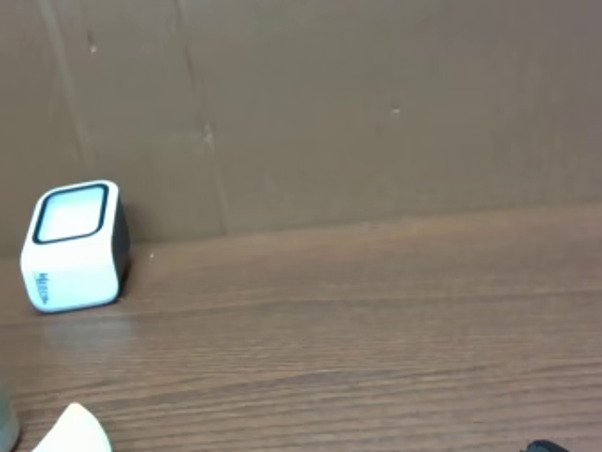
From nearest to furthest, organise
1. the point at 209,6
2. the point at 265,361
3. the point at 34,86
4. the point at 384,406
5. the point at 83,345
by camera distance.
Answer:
1. the point at 384,406
2. the point at 265,361
3. the point at 83,345
4. the point at 209,6
5. the point at 34,86

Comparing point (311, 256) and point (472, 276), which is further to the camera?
point (311, 256)

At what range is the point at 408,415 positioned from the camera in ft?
1.187

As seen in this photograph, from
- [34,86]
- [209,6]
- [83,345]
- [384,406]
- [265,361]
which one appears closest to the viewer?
[384,406]

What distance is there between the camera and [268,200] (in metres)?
0.646

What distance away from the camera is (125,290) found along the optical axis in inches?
22.23

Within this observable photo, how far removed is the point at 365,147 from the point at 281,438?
1.128ft

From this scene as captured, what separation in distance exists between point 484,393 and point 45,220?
431mm

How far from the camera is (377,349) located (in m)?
0.428

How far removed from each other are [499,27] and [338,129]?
17.1 cm

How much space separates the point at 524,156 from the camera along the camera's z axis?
60.5 cm

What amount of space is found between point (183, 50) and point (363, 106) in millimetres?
190

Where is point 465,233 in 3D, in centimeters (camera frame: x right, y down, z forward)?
(15.8, 0.8, 58.4)

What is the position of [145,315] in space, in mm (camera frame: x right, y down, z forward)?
(-142, 82, 514)

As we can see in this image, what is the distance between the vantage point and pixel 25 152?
647 millimetres

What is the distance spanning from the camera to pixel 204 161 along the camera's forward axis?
0.633 m

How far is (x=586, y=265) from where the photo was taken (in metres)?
0.499

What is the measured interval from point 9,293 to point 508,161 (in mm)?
539

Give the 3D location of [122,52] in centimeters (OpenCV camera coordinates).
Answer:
(-18.5, -17.9, 59.1)

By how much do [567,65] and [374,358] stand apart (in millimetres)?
342

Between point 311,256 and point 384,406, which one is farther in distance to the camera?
point 311,256

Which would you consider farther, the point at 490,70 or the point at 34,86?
the point at 34,86

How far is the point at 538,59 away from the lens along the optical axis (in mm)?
567
